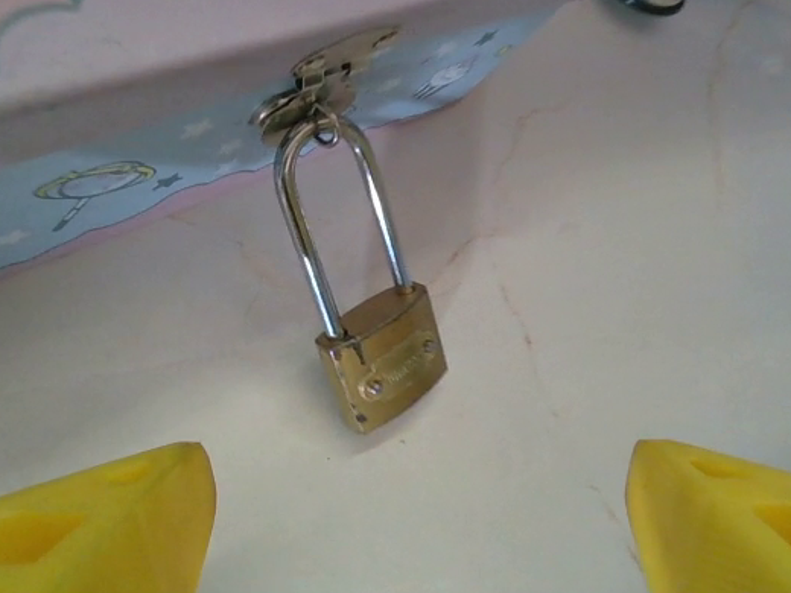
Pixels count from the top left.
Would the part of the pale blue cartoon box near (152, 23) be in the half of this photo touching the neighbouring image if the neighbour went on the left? yes
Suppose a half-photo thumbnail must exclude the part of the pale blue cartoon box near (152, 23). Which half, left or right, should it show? right
